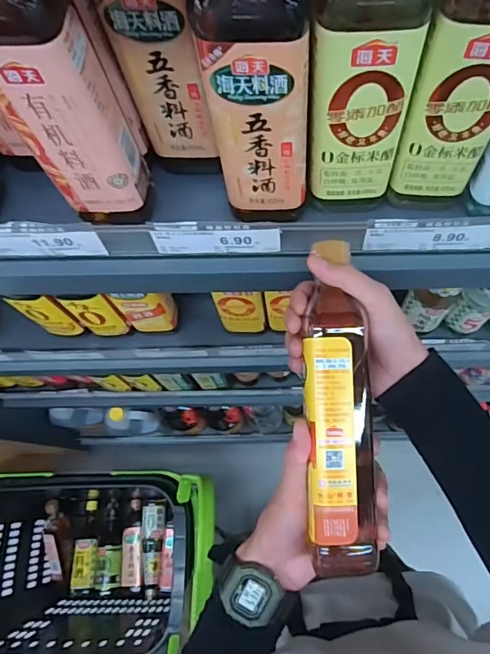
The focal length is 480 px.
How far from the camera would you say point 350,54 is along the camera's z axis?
0.265 m

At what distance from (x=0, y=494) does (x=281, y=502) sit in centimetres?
106.5

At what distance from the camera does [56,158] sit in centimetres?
34.4

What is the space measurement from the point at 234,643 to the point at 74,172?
374 millimetres

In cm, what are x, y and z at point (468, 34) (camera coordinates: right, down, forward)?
(12.3, -15.9, 25.3)

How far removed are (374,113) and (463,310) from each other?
0.391m

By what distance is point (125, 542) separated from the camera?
4.368 ft

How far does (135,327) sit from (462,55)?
1.804ft

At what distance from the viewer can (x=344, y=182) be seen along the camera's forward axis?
36.6cm

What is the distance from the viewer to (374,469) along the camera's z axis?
13.41 inches

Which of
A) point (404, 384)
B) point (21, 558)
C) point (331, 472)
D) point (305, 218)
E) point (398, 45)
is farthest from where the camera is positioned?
point (21, 558)

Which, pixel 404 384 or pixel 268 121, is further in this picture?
pixel 404 384

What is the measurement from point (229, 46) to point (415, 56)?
0.348 feet

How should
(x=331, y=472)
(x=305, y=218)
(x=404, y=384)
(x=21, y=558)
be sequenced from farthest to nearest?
1. (x=21, y=558)
2. (x=305, y=218)
3. (x=404, y=384)
4. (x=331, y=472)

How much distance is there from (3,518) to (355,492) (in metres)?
1.135

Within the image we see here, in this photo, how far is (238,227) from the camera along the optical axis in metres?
0.374

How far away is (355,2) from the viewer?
0.783ft

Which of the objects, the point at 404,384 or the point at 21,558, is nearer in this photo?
the point at 404,384

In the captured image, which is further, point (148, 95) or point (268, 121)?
point (148, 95)

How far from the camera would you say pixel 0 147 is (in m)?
0.427

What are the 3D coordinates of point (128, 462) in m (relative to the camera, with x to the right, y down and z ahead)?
(-0.329, 0.400, 1.441)

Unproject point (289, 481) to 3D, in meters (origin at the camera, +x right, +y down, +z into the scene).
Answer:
(0.035, 0.113, 0.344)

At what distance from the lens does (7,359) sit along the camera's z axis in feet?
2.353
